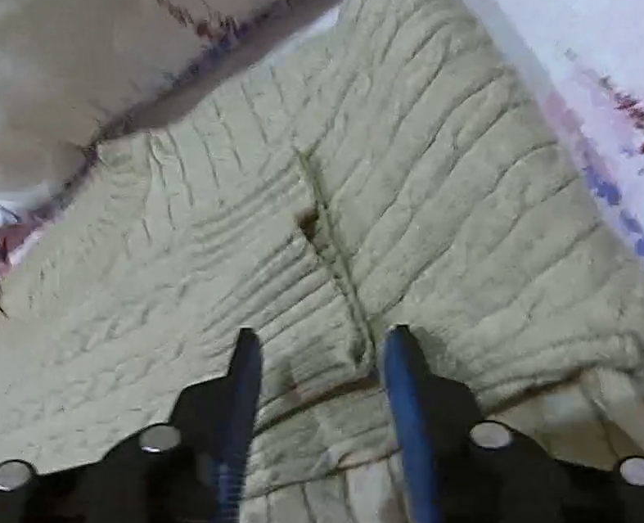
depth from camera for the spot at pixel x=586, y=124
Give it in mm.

roughly 130 millimetres

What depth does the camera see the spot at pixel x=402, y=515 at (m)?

roughly 0.118 metres

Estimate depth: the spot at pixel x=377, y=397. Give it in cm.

roughly 12.9 centimetres

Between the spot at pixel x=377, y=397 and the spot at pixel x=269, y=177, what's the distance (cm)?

roughly 9.0 centimetres

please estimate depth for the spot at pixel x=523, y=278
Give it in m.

roughly 0.105 metres

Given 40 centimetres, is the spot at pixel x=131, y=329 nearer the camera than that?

yes

